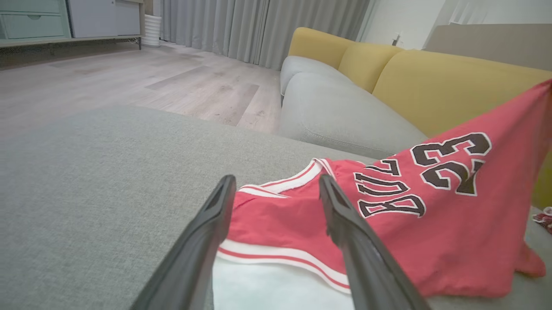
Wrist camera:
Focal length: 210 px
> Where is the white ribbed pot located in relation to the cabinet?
Next to the cabinet
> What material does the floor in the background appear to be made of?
The floor appears to be made of wood or wood-effect planks.
> What is the depth value of the cloth at 431,215? Round it. Use a full sentence.
Along the camera's viewing axis, the cloth at 431,215 is 21 cm out.
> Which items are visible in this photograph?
A red jersey, a yellow and grey sofa, curtains, a cabinet, a white pot and two dark gripper fingers are visible.
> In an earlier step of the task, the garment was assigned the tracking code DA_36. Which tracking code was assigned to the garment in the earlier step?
DA_36
